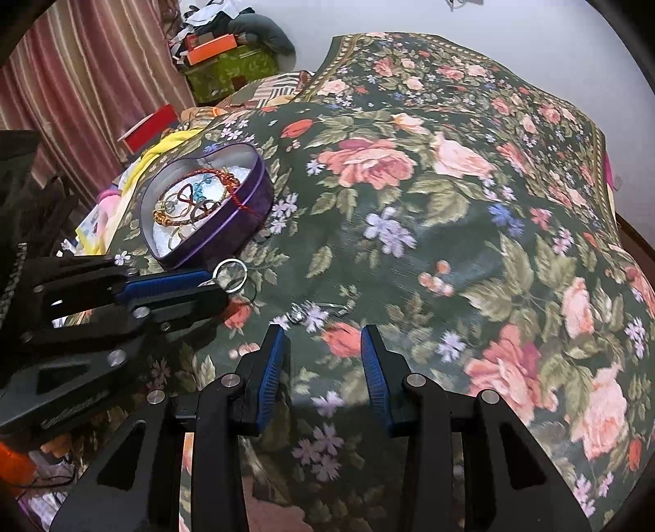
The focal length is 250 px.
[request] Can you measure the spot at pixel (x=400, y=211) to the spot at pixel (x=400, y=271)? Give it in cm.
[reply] 3.2 centimeters
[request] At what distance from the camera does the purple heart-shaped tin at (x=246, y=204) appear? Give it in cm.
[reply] 14.2 centimeters
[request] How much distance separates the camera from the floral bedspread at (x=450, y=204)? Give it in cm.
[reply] 12.4 centimeters
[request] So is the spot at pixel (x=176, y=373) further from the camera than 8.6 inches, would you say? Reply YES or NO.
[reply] NO
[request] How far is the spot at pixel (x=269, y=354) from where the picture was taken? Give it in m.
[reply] 0.092 meters
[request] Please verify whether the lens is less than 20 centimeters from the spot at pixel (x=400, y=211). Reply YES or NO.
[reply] YES
